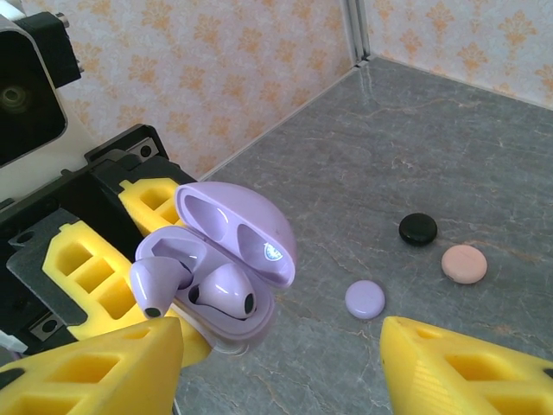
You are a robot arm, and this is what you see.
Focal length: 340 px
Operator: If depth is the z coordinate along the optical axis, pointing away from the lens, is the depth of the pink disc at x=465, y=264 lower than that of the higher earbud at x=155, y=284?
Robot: no
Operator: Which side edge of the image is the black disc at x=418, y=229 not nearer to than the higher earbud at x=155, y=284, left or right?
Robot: left
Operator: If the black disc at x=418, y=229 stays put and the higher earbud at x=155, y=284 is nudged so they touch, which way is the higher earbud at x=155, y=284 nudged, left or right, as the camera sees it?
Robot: right
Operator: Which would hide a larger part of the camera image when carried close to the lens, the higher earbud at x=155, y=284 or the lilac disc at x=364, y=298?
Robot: the lilac disc
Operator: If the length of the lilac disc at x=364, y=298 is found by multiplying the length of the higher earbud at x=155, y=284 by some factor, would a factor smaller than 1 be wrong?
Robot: yes
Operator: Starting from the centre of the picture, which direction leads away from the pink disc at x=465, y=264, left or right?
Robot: left
